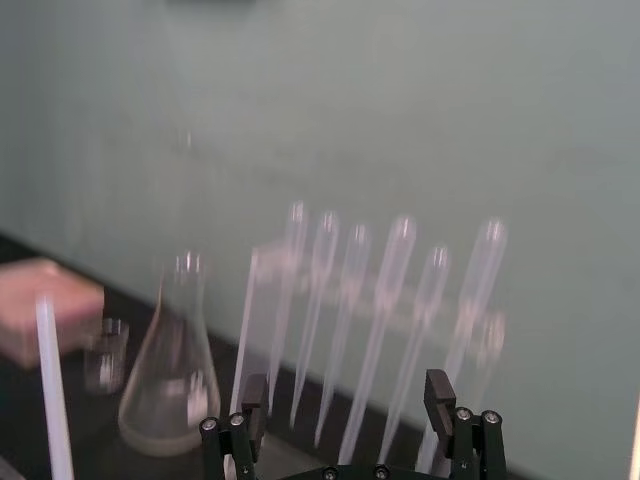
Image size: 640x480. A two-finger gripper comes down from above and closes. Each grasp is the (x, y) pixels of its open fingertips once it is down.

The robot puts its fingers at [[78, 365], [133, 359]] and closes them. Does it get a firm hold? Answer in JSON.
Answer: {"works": true}

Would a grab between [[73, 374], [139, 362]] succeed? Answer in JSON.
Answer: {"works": true}

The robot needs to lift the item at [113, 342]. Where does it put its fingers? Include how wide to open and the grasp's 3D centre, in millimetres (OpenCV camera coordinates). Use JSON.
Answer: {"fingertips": [[73, 365], [138, 358]], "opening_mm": 57, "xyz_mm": [-214, 114, 386]}

